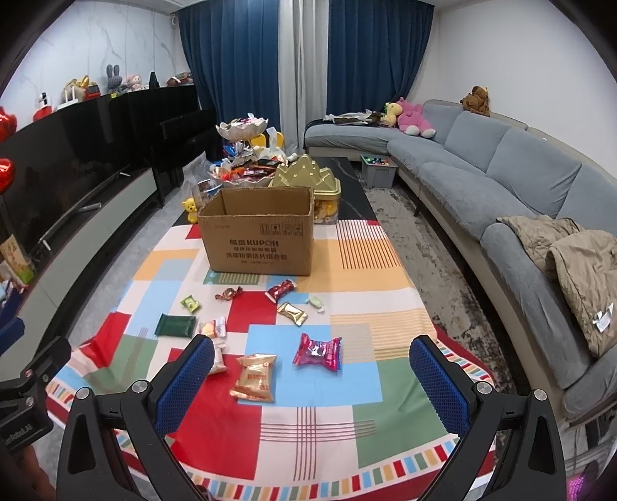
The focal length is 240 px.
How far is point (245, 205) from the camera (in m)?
0.57
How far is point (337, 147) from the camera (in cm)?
194.6
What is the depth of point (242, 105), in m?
2.23
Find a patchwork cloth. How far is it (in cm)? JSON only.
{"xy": [270, 432], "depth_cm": 28.0}
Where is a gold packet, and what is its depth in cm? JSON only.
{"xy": [255, 377], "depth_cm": 31.5}
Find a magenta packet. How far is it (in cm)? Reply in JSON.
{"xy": [318, 352], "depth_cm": 35.8}
